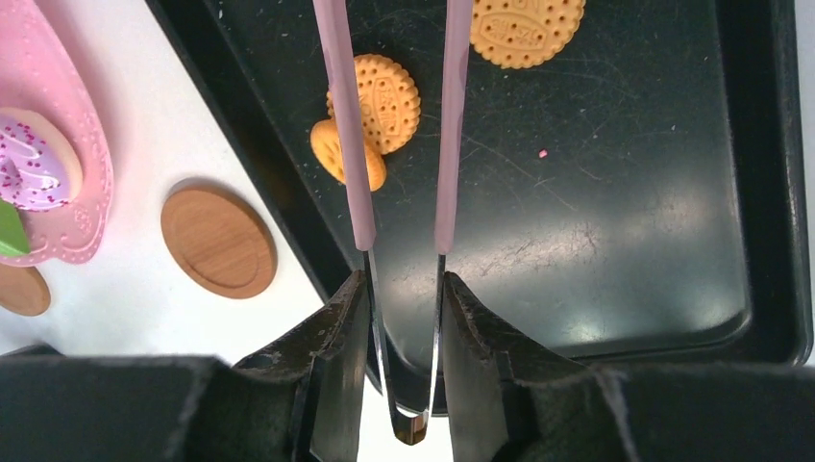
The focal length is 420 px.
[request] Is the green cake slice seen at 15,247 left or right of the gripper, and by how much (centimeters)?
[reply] Roughly 30.9 centimeters left for the green cake slice seen at 15,247.
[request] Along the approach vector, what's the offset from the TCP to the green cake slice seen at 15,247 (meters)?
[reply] Approximately 0.113 meters.
